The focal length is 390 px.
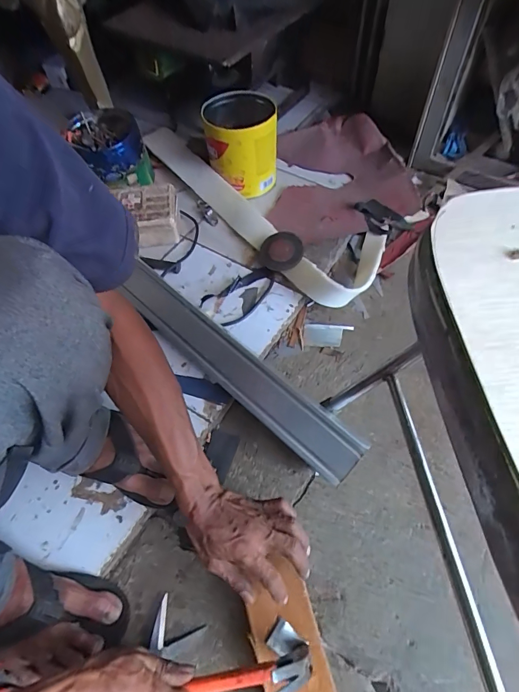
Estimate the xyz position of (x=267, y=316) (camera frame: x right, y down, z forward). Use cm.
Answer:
(1.4, -5.4, 70.3)

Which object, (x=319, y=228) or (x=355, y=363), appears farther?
(x=319, y=228)

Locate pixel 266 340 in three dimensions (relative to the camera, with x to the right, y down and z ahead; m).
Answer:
(0.012, -0.010, 0.679)

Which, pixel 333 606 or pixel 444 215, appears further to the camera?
pixel 333 606

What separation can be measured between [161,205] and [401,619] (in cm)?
75.2

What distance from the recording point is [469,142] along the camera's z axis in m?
0.914

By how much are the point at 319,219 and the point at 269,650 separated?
2.409ft

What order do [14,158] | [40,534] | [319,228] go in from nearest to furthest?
[14,158]
[40,534]
[319,228]

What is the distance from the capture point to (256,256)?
765 mm

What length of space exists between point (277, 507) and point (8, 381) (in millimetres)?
354

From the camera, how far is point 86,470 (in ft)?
1.755

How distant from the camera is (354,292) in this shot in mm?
676

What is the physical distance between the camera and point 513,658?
455mm

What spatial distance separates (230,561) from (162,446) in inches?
6.05

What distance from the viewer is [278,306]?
2.331 ft

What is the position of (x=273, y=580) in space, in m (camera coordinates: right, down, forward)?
(0.015, 0.256, 0.423)

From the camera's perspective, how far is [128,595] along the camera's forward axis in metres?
0.506

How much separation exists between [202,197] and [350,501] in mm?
660

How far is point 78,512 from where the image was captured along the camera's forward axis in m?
0.549

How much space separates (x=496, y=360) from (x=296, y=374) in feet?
1.577

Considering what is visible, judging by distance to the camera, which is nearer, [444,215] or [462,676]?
[444,215]

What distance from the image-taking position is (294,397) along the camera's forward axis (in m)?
0.562

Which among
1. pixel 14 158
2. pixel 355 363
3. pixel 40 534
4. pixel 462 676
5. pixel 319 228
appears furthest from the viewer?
pixel 319 228
